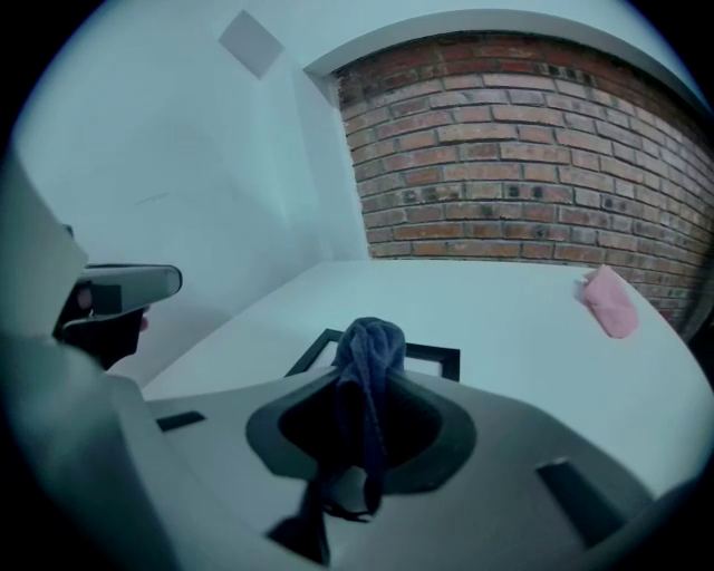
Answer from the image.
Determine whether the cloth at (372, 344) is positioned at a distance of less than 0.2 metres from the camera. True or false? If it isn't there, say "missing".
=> true
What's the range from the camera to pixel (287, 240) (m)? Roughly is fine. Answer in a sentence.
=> From the viewpoint of this photo, pixel (287, 240) is 0.52 metres away.
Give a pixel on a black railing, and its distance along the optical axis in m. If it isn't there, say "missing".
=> missing
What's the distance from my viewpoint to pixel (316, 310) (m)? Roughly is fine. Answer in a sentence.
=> The scene depth at pixel (316, 310) is 0.27 metres.
